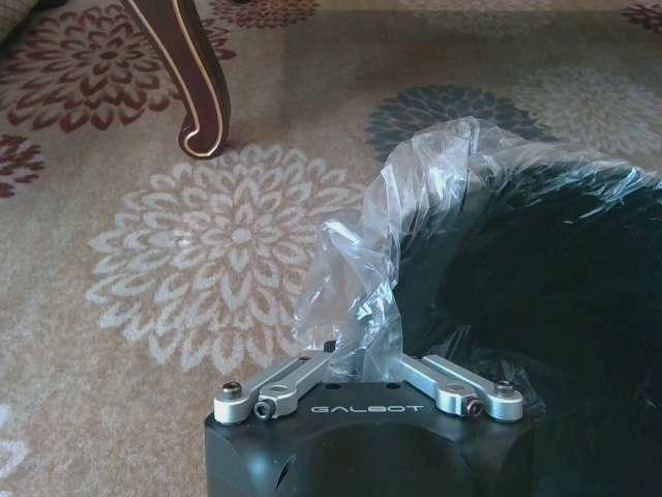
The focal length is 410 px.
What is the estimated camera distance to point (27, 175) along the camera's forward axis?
713 millimetres

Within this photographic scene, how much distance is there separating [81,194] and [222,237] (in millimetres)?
271

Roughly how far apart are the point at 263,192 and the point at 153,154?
23.3 centimetres

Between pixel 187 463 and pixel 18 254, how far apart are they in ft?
1.38

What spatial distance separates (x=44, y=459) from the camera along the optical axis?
1.452 feet

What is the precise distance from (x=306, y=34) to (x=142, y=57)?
40.9 centimetres

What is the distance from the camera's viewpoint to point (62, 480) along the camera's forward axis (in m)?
0.43

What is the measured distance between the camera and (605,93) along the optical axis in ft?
3.00

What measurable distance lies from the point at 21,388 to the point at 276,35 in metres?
0.95

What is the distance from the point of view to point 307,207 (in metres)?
0.68

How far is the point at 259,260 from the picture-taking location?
613 millimetres

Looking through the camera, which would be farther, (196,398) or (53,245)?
(53,245)

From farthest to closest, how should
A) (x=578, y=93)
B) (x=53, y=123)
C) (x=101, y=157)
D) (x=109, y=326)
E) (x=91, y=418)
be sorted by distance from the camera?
1. (x=578, y=93)
2. (x=53, y=123)
3. (x=101, y=157)
4. (x=109, y=326)
5. (x=91, y=418)

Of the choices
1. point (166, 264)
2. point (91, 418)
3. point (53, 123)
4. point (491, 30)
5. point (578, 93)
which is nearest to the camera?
point (91, 418)

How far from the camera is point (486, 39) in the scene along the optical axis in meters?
1.06

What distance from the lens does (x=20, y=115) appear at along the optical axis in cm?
81.6

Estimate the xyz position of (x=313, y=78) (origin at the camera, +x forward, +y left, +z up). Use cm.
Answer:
(92.8, 4.3, 40.1)

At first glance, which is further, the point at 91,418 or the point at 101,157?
the point at 101,157

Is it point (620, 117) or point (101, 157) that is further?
point (620, 117)

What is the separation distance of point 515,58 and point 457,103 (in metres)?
0.27

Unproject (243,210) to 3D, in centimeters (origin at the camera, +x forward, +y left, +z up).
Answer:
(67.4, 14.7, 7.2)

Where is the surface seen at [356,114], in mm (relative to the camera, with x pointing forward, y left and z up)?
(845, -49, 289)

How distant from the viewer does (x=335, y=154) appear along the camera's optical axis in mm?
765
